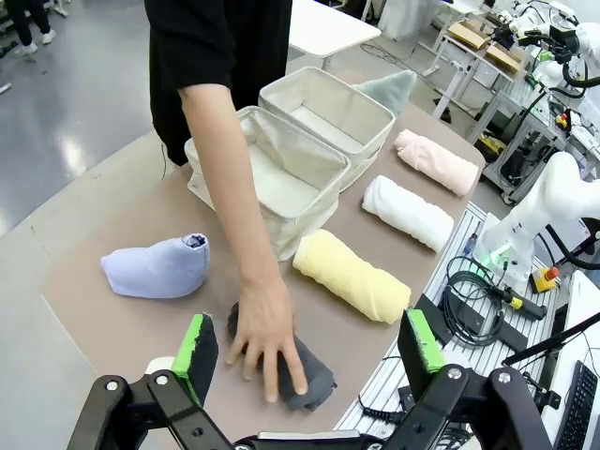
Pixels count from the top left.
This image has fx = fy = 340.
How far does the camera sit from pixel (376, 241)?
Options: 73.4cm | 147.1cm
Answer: 73.4cm
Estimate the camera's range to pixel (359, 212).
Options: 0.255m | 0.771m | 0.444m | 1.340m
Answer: 0.771m
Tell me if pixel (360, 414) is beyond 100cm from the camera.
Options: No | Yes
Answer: No
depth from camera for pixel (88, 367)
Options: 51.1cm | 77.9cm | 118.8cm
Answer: 118.8cm
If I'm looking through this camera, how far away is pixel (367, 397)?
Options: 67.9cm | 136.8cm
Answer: 67.9cm
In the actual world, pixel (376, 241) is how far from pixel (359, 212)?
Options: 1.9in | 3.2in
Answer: 3.2in
